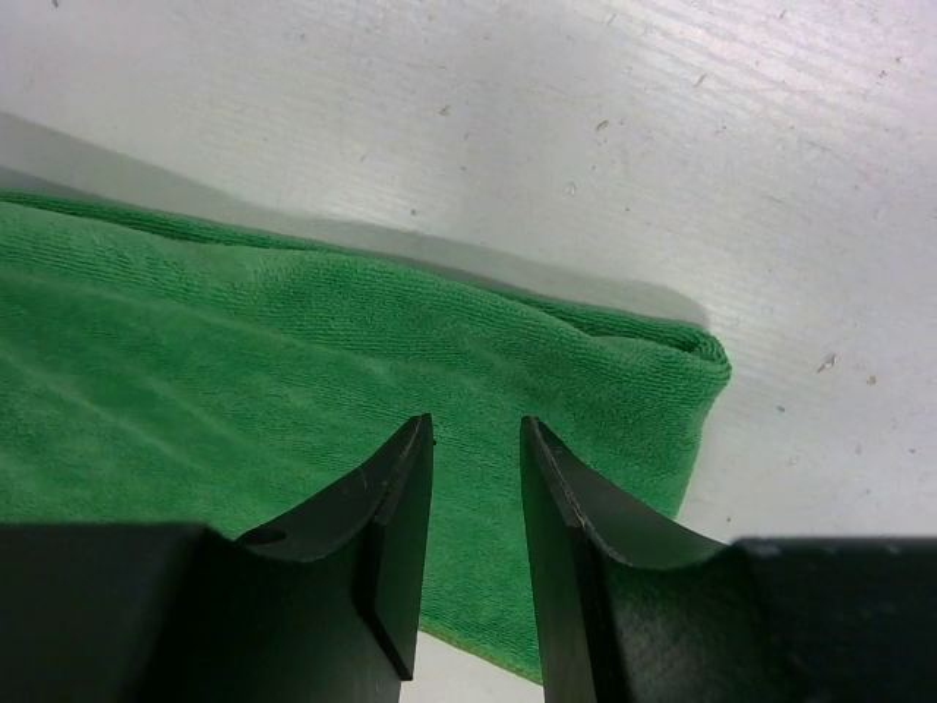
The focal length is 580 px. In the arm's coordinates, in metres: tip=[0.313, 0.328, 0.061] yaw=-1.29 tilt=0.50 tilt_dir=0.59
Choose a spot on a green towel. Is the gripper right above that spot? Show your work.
Green towel: at (199, 369)
Where the gripper would land: (496, 367)
Gap right in the picture ≈ -0.110 m
Gap up in the picture ≈ -0.011 m
Picture right, in the arm's axes = (cos(yaw), sin(yaw)) = (cos(-1.29), sin(-1.29)) = (0.277, -0.961)
Picture up, in the arm's axes = (-sin(yaw), cos(yaw)) = (0.961, 0.277)
Move = gap right × picture right + gap up × picture up = -0.110 × (0.277, -0.961) + (-0.011) × (0.961, 0.277) = (-0.041, 0.103) m
New position = tip + move = (0.313, 0.328) + (-0.041, 0.103) = (0.272, 0.431) m
Distance to move = √((-0.041)² + 0.103²) = 0.111 m
Lined up (within 0.02 m)? 0.111 ≥ 0.02, so no
